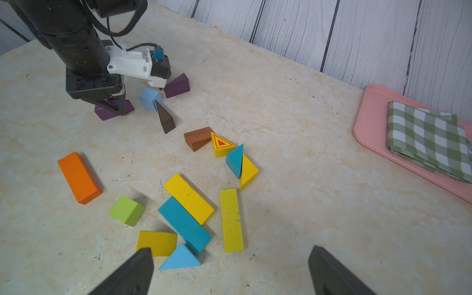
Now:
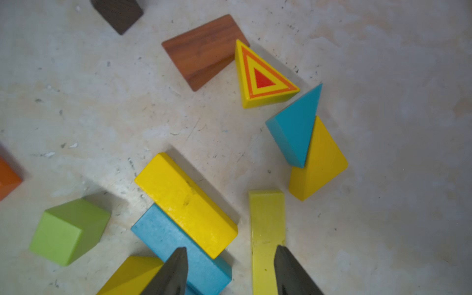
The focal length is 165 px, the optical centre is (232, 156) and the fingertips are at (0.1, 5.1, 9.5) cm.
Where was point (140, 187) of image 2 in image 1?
[165, 189]
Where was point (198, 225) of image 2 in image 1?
[193, 206]
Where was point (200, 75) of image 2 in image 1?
[197, 144]
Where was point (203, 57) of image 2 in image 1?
[198, 138]
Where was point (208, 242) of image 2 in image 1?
[198, 215]
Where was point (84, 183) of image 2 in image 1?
[134, 193]
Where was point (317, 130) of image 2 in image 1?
[243, 158]
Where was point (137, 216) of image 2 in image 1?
[161, 205]
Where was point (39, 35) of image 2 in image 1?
[131, 134]
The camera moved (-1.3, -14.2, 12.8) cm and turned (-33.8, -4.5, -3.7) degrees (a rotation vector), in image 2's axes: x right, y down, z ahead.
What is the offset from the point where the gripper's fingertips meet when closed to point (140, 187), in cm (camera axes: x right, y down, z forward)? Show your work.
In image 1: (165, 189)
Lens distortion: small
With the camera's turn undone = (165, 189) rotated by (33.8, 4.5, 3.7) degrees = (177, 84)
Disparity in y = 84 - 187 = -103 px
Pixels from centre = 84 - 156 = -72 px
Depth = (focal length * move down - pixels from centre * move ahead) / disparity = (165 * (-14.2) - (-72) * 12.8) / (-103) = (-2343 - (-921.6)) / (-103) = -1421.4 / (-103) = 13.8 cm
Right of the camera ~ -7.7 cm
Down from the camera ~ 2.4 cm
From the fingertips = (right, down, depth) - fingertips = (-7.7, 2.4, 13.8) - (0.1, 5.1, 9.5) = (-7.8, -2.7, 4.3) cm
Is that point where the fingertips would close? no
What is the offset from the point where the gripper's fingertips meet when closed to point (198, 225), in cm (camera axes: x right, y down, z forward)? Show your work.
In image 1: (193, 206)
Lens distortion: small
With the camera's turn undone = (193, 206) rotated by (33.8, 4.5, 3.7) degrees = (207, 104)
Disparity in y = 104 - 225 = -121 px
Pixels from centre = 104 - 156 = -52 px
Depth = (focal length * move down - pixels from centre * move ahead) / disparity = (165 * (-14.2) - (-52) * 12.8) / (-121) = (-2343 - (-665.6)) / (-121) = -1677.4 / (-121) = 13.9 cm
Right of the camera ~ -2.9 cm
Down from the camera ~ 5.3 cm
From the fingertips = (right, down, depth) - fingertips = (-2.9, 5.3, 13.9) - (0.1, 5.1, 9.5) = (-3.0, 0.2, 4.4) cm
Is that point where the fingertips would close? no
